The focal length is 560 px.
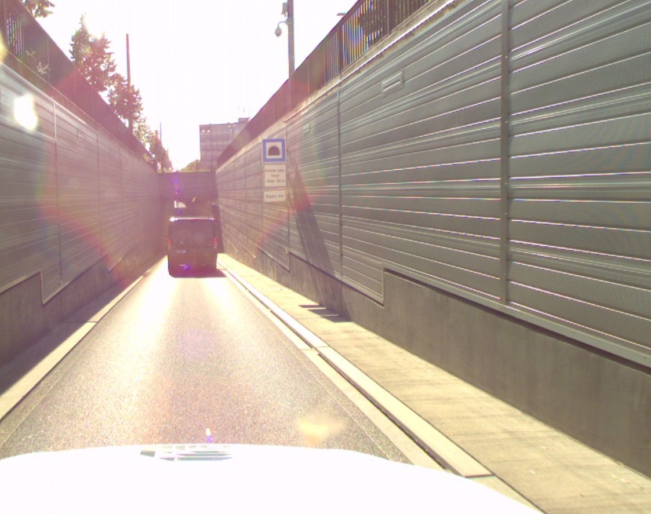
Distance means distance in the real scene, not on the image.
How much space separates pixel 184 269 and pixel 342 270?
14.9 meters

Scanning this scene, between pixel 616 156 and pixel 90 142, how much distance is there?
437 inches

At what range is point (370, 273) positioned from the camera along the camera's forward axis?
871cm

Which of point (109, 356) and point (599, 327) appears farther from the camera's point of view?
point (109, 356)

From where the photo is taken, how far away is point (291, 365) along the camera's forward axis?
662 cm

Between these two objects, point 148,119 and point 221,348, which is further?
point 148,119

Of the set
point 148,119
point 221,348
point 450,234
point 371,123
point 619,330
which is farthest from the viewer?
point 148,119

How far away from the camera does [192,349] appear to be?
24.1 feet

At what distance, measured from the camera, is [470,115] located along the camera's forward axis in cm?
567

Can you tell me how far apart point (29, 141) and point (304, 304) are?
21.4 ft

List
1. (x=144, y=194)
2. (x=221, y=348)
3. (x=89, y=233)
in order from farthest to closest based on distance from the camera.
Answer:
1. (x=144, y=194)
2. (x=89, y=233)
3. (x=221, y=348)

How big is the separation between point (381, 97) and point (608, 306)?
177 inches

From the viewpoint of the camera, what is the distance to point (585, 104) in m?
4.27

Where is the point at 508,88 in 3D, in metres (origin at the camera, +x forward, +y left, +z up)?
(5.06, -1.40, 1.36)

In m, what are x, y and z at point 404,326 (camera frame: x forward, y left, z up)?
(7.47, -0.87, -0.83)

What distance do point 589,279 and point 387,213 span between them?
12.1ft

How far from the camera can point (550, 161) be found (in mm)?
4658

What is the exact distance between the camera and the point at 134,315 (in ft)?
33.6

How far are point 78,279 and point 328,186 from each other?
5228 millimetres

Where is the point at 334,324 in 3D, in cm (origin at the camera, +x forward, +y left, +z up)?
(937, -4, -106)

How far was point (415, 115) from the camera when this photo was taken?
6.85 meters

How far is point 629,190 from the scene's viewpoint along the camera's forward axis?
12.9 ft

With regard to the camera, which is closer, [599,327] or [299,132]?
[599,327]
